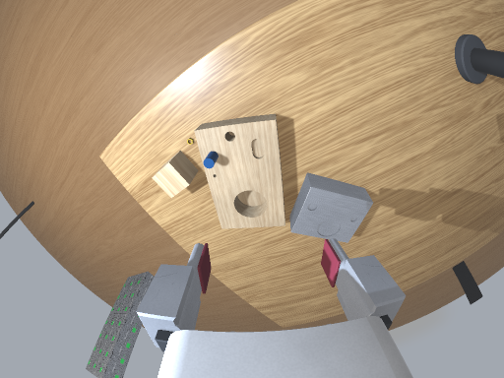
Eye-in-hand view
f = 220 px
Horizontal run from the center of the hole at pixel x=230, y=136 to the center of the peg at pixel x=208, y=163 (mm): 40
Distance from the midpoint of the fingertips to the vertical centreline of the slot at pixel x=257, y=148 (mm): 20
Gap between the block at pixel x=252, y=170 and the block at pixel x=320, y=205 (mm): 11
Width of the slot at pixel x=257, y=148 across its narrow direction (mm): 16
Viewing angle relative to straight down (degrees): 33
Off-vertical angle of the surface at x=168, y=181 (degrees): 90
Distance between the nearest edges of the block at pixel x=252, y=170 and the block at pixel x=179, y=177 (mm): 26
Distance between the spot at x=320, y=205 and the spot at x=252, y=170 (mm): 119
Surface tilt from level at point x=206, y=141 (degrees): 0
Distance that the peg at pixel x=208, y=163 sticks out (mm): 26
